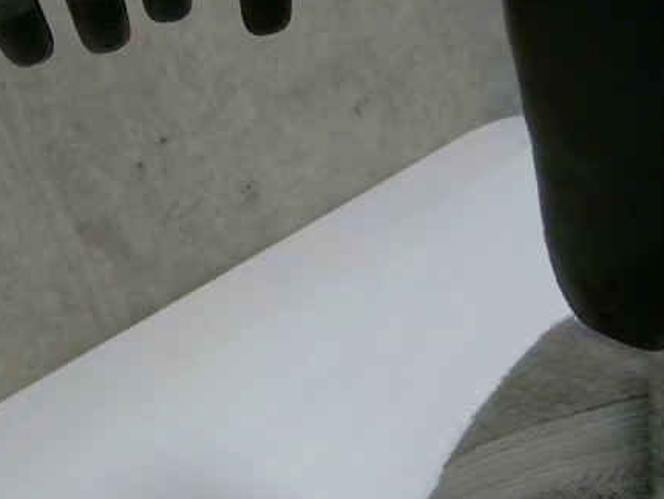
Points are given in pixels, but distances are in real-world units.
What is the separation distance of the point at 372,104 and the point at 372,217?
193mm

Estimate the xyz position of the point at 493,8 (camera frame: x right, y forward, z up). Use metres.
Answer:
(0.257, 0.967, 0.386)

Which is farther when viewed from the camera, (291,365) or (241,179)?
(241,179)

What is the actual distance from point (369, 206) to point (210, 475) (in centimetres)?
45.0

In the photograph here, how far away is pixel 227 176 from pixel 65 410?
0.312 metres

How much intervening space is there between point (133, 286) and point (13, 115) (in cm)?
21.2

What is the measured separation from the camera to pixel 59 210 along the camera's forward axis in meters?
0.587

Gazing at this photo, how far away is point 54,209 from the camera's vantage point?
58.4 centimetres

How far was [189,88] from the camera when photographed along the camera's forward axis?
66.3cm

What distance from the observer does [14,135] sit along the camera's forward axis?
0.557 metres

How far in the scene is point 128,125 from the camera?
24.57 inches

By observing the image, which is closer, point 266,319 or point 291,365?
point 291,365

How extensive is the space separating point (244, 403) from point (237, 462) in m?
0.062

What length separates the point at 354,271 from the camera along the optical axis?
0.597 m

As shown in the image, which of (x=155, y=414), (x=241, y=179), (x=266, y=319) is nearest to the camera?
(x=155, y=414)

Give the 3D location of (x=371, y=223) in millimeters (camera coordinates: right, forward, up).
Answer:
(44, 700, 31)

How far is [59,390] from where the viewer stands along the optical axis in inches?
21.54

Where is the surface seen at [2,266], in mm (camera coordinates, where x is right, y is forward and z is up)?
(-317, 559, -17)

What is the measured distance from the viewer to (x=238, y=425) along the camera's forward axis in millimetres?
413

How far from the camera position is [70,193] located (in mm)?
592

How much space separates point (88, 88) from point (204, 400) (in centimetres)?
34.8

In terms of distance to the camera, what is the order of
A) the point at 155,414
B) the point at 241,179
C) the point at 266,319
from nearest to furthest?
the point at 155,414 < the point at 266,319 < the point at 241,179
